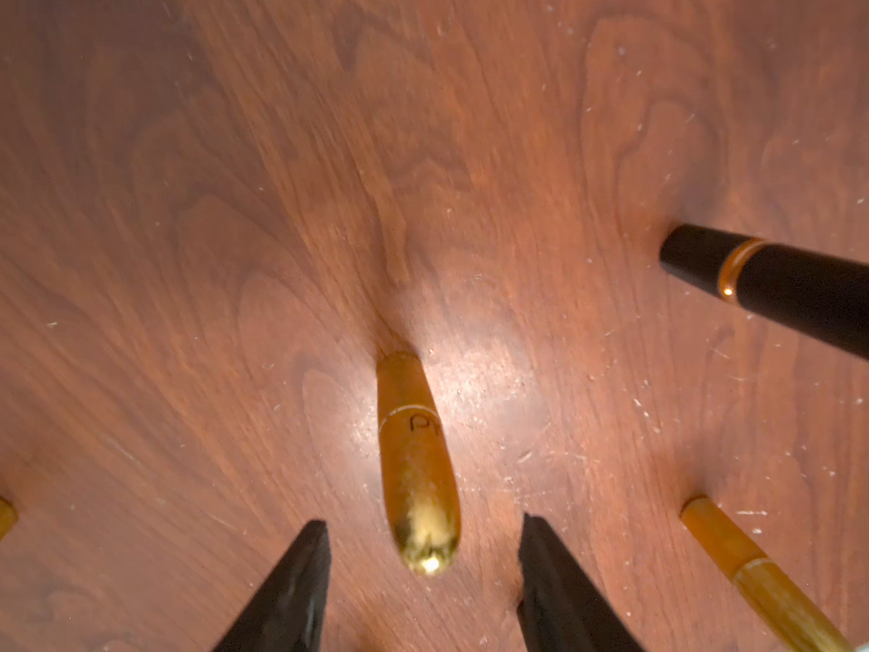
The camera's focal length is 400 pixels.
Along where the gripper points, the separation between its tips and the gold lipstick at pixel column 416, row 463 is 0.011 metres.
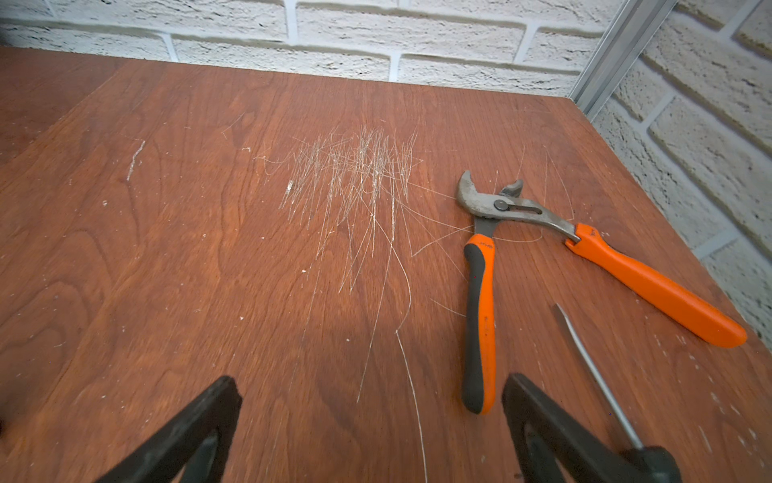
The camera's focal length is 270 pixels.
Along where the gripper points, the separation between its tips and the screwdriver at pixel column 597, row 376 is 0.046 metres.
